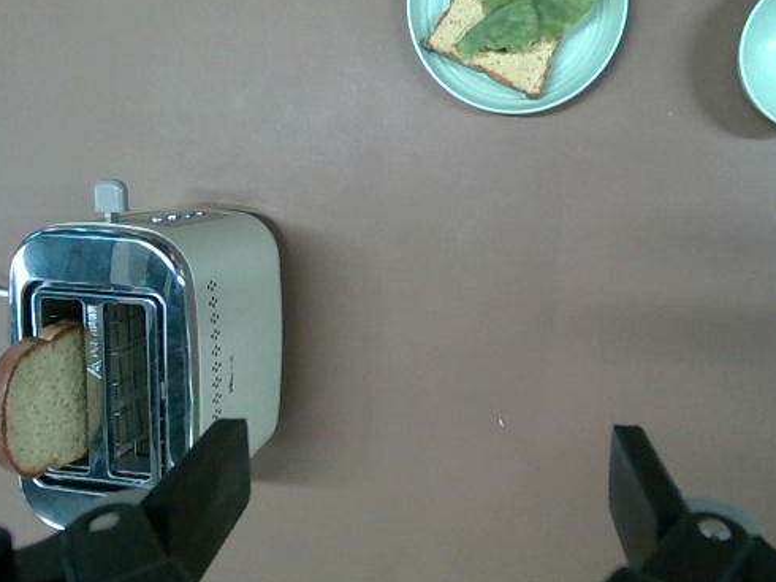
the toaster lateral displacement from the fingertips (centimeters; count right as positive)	-20.9
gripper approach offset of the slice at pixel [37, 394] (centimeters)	27.6
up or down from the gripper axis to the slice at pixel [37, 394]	down
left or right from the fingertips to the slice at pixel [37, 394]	left
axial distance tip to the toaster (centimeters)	28.7
